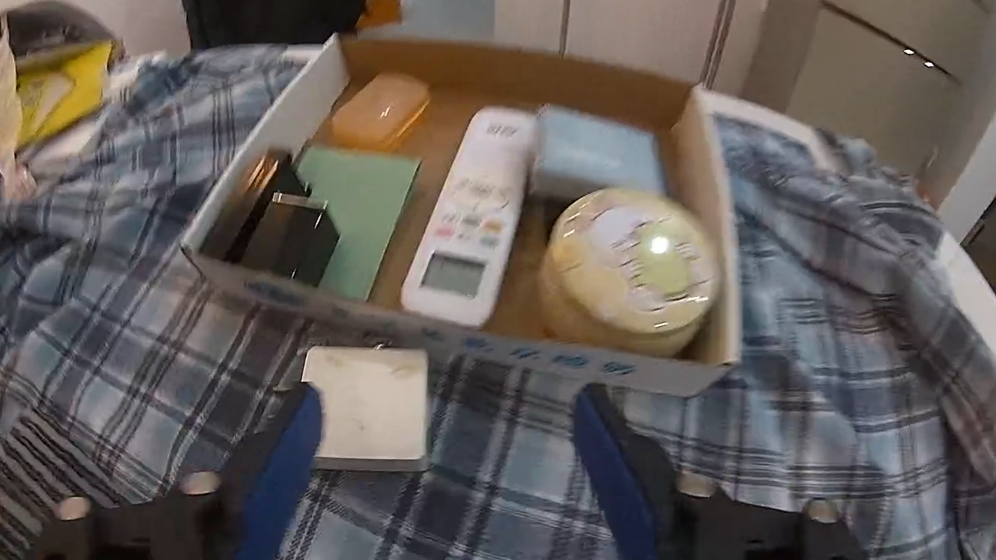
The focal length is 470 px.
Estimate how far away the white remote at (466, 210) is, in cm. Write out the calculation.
True span ≈ 4.1 cm
Opposite edges: (437, 201), (516, 228)
Apparent span = √((516 - 437)² + (228 - 201)²) = 83 px
Distance = focal length × true span / apparent span = 470 × 4.1 / 83 = 23.2 cm
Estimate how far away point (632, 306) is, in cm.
15.7
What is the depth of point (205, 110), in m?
0.296
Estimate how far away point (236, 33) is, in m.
1.277
